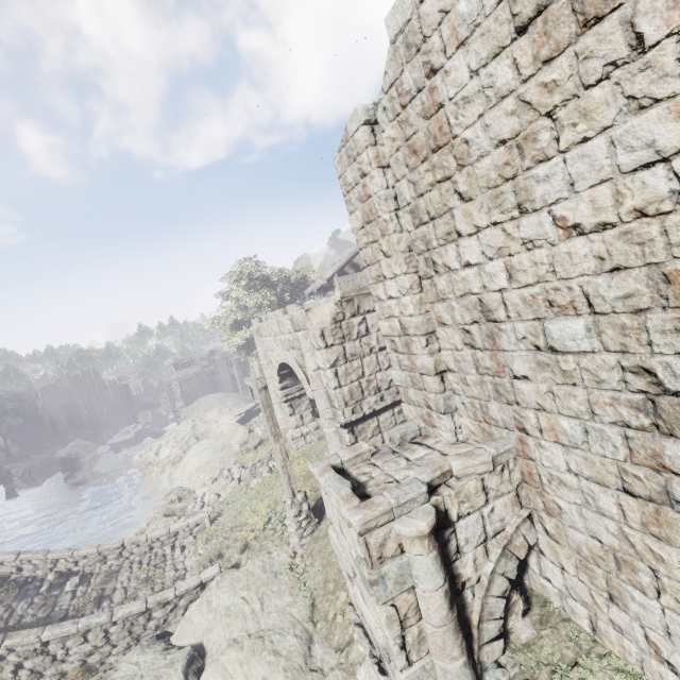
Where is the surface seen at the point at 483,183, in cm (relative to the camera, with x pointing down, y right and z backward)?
(-196, 180, -425)

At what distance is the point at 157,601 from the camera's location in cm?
912

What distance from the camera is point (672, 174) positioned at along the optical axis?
2738mm

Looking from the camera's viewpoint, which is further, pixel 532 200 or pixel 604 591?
pixel 604 591

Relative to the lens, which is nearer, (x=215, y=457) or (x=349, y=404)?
(x=349, y=404)

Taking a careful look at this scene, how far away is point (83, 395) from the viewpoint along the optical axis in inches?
2943

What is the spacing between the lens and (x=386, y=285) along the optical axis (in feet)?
20.7

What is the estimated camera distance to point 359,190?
6.15 metres

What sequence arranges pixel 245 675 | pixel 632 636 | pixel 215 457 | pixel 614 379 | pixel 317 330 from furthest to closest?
pixel 215 457
pixel 317 330
pixel 245 675
pixel 632 636
pixel 614 379

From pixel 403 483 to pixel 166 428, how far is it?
56.7m

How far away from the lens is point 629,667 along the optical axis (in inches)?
169

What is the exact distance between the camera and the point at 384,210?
5.70 metres

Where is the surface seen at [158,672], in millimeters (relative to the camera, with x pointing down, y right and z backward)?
(7248, -3954, -7422)

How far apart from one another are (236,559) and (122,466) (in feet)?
112

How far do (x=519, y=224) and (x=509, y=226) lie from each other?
0.42ft

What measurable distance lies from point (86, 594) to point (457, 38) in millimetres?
15716

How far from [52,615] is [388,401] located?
1122 centimetres

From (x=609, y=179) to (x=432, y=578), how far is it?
485 centimetres

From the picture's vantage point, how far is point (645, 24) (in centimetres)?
261

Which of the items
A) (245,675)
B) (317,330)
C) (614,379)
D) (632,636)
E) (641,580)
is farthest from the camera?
(317,330)

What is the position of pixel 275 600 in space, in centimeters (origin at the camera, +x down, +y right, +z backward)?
(634, -156, -827)

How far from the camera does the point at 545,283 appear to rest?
391 centimetres

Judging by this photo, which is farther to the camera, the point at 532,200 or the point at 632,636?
the point at 632,636
